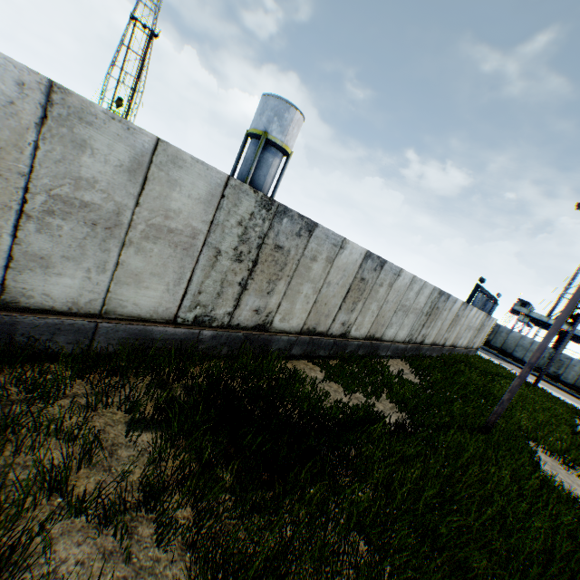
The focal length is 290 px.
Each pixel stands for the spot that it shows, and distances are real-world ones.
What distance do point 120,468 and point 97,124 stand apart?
4268 millimetres

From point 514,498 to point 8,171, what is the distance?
9.84m

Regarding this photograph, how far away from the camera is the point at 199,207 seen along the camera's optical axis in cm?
494

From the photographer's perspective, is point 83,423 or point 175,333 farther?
point 175,333

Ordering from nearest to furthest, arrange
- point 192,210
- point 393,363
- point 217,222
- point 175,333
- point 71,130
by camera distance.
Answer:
point 71,130 < point 192,210 < point 217,222 < point 175,333 < point 393,363

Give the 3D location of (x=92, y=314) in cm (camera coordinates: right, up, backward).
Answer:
(-314, -40, -462)

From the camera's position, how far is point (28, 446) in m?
3.13

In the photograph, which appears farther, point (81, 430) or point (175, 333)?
point (175, 333)

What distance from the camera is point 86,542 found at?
2.71 metres

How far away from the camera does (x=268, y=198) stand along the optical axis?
5.70 metres

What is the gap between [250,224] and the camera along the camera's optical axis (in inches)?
224

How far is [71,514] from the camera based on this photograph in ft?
9.39

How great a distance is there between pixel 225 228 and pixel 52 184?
98.8 inches

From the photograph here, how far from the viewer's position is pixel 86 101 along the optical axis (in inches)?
139

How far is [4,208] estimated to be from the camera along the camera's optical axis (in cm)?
349

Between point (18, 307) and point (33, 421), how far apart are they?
1555mm

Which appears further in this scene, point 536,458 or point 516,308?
point 516,308

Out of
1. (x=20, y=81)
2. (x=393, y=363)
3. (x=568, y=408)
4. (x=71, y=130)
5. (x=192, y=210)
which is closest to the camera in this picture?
(x=20, y=81)

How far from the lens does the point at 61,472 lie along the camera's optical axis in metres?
2.92

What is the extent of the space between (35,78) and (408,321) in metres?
12.9

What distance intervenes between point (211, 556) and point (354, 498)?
233 centimetres

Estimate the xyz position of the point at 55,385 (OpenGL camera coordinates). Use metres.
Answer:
(-3.08, -1.26, -3.81)

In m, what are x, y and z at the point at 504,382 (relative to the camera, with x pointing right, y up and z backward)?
(12.28, -5.32, -16.61)
